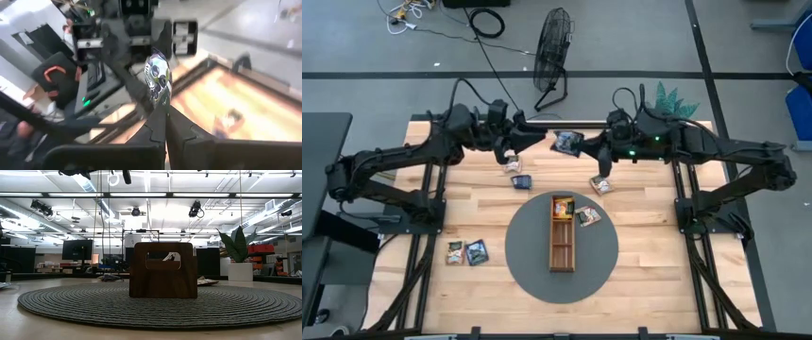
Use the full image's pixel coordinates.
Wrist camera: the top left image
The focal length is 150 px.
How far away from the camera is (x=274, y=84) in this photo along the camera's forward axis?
493mm

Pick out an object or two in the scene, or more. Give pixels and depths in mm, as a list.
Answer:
- sachet (158, 75): 117 mm

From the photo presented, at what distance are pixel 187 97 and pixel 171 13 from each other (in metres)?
4.57

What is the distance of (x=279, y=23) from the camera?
1.97 m

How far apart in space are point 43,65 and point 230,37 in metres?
2.61

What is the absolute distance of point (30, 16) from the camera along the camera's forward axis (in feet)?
14.23

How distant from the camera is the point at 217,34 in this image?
8.249 ft

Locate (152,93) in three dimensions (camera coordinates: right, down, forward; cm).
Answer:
(0.3, 0.6, 12.0)

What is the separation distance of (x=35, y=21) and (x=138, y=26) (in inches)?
221.07

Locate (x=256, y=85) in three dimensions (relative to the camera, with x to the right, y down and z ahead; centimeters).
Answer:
(37.8, -0.3, 53.5)

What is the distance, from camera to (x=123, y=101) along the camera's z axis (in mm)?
880

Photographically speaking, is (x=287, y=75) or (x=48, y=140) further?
(x=287, y=75)

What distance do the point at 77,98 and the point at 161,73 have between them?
108.1 centimetres

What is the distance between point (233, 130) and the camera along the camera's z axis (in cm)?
46.8

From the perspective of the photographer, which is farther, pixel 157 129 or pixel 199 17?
pixel 199 17

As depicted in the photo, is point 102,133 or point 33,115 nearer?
point 33,115

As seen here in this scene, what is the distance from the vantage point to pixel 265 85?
504 mm

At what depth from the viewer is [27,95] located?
14.369ft
